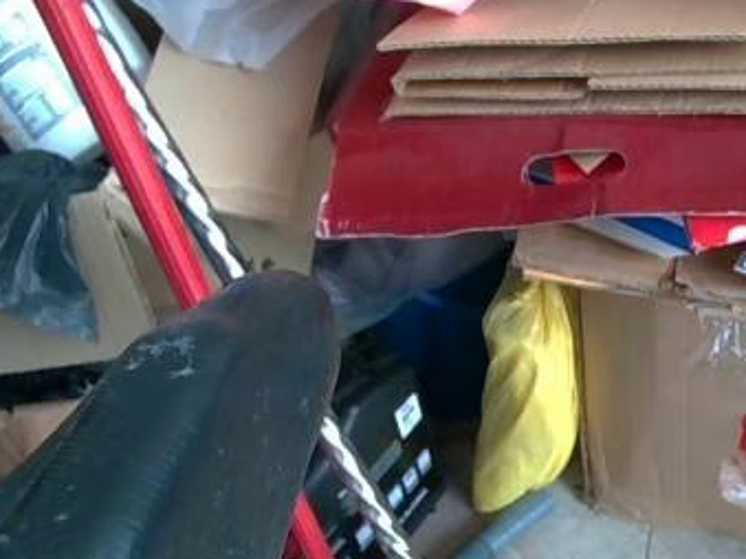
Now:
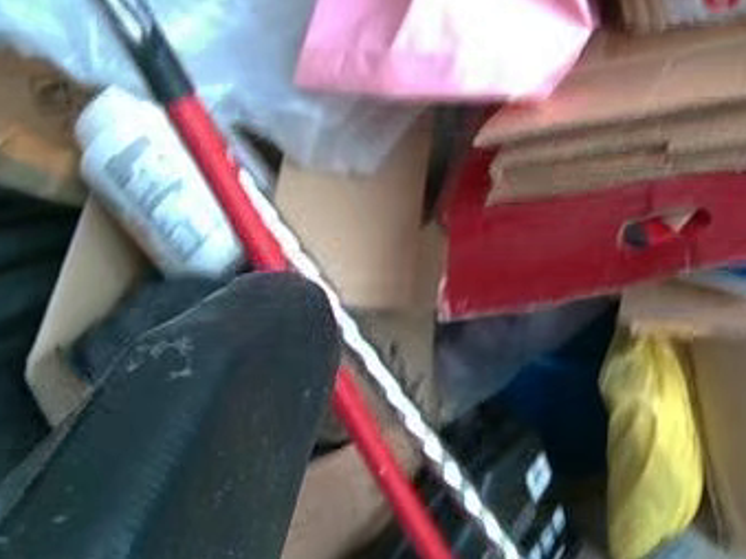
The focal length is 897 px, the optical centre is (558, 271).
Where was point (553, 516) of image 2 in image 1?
[419, 457]
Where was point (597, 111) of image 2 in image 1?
[517, 32]
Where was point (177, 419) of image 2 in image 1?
on the gripper
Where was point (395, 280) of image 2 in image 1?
[276, 190]
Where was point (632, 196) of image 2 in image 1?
[543, 130]
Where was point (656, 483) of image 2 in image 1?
[529, 433]
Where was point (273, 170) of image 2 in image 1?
[149, 50]
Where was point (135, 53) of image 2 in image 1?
out of view
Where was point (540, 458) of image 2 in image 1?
[412, 397]
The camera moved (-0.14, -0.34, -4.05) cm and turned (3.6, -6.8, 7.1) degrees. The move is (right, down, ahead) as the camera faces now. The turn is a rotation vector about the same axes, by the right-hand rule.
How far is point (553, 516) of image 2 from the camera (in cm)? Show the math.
Same point in image 1: (419, 457)
Lens distortion: small
Without the rotation = (419, 457) rotated by (-3.6, 6.8, -7.1) degrees = (553, 524)
Shift in y = 524 - 516 = 8 px, too small to triangulate
Depth ~ 97.1 cm
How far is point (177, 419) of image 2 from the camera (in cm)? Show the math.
Same point in image 1: it moves with the camera, so can't triangulate
Depth ~ 6.6 cm
